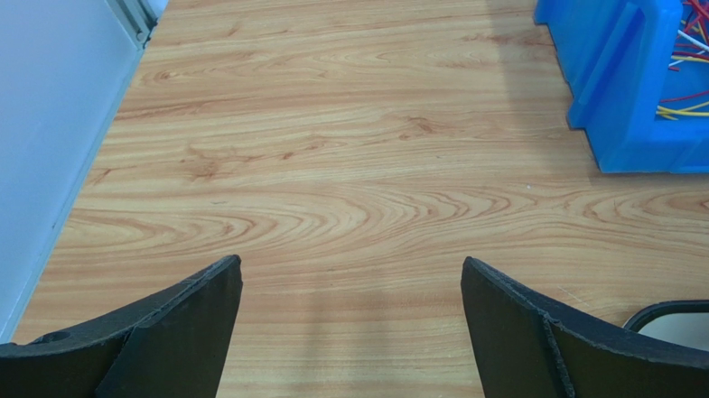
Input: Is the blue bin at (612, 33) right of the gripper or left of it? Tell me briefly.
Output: To grasp the blue bin at (612, 33), the jaws have to slide right.
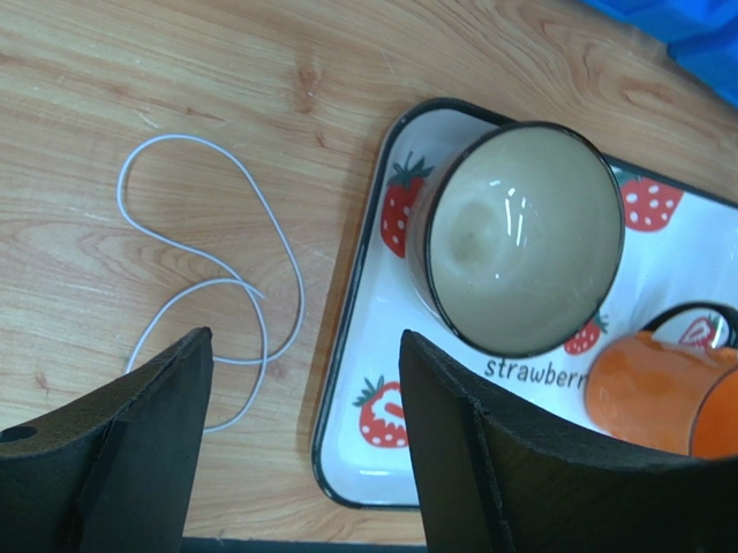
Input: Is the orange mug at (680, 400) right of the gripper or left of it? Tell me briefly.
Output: To grasp the orange mug at (680, 400), the jaws have to slide right.
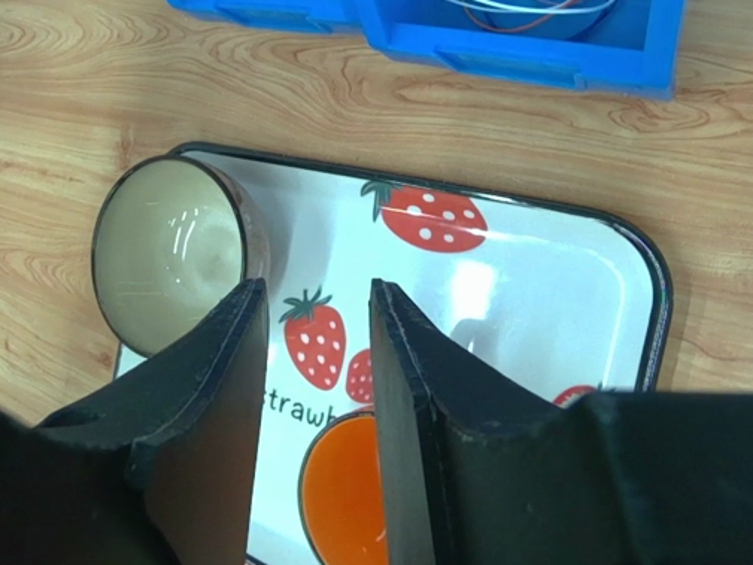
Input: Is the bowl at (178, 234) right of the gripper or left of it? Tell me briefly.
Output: To grasp the bowl at (178, 234), the jaws have to slide left.
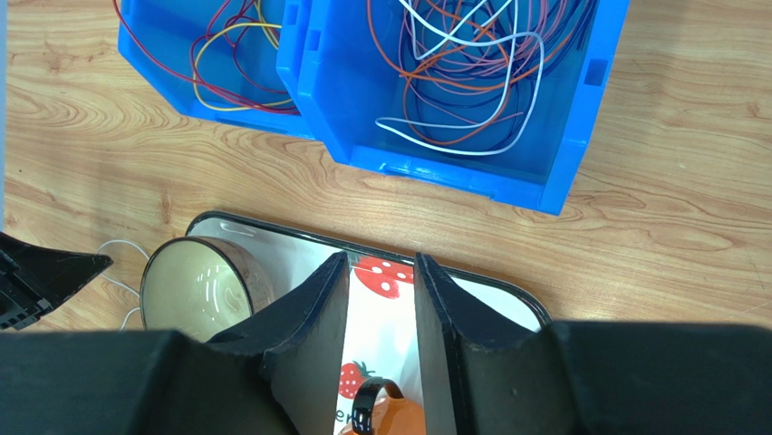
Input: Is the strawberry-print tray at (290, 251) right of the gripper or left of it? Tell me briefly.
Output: To grasp the strawberry-print tray at (290, 251), the jaws have to slide left.
